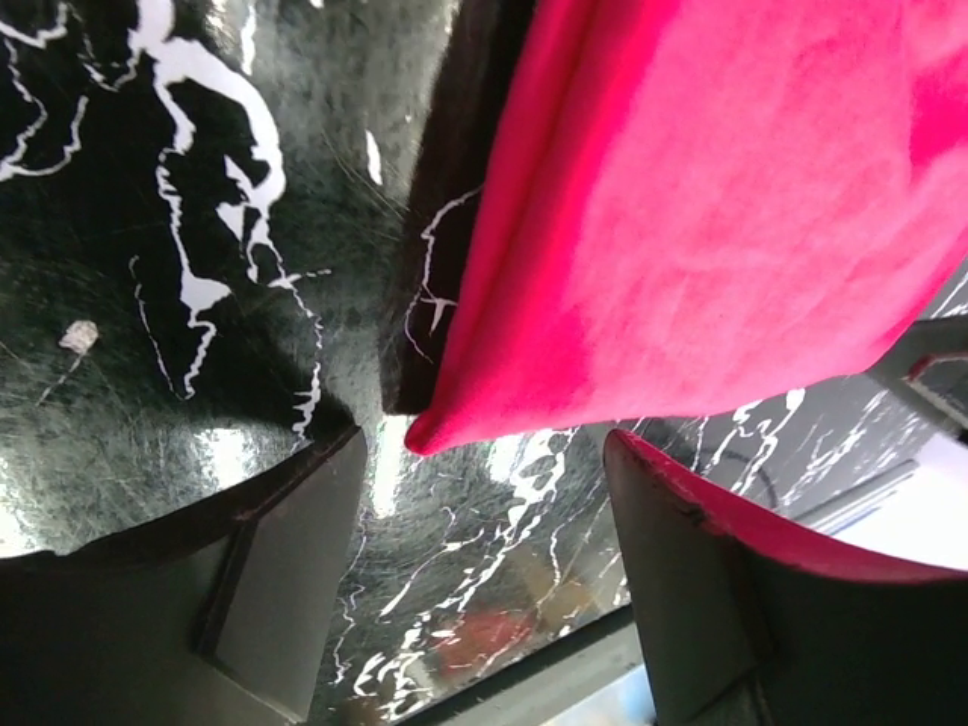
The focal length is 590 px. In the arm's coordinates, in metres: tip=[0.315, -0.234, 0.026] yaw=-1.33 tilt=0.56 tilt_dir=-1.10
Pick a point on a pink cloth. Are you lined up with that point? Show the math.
Pink cloth: pixel (723, 204)
Going straight down, the gripper lands at: (476, 442)
Gap right in the picture ≈ 0.064 m
Gap up in the picture ≈ 0.052 m
Picture right, in the arm's axes = (cos(yaw), sin(yaw)) = (cos(-1.33), sin(-1.33)) = (0.238, -0.971)
Picture up, in the arm's axes = (-sin(yaw), cos(yaw)) = (0.971, 0.238)
Move = gap right × picture right + gap up × picture up = 0.064 × (0.238, -0.971) + 0.052 × (0.971, 0.238) = (0.066, -0.050) m
New position = tip + move = (0.315, -0.234) + (0.066, -0.050) = (0.381, -0.284) m
Distance to move = √(0.066² + (-0.050)²) = 0.083 m
Lined up (within 0.02 m)? 0.083 ≥ 0.02, so no
